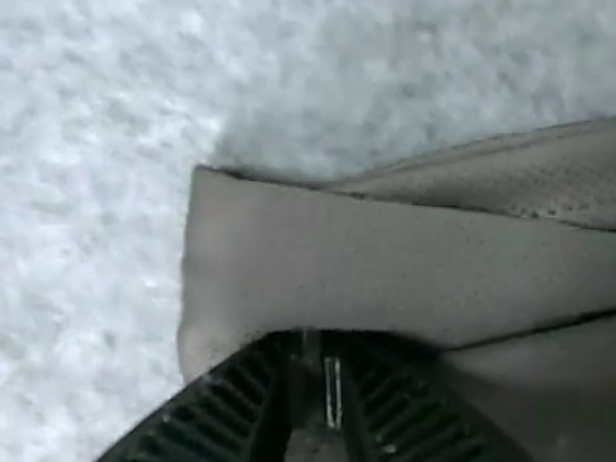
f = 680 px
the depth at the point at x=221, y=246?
0.125 m.
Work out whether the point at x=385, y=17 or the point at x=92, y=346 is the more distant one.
The point at x=92, y=346.
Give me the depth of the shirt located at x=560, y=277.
0.123 m.
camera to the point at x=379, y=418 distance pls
0.102 m.
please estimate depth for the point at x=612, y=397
0.129 m.
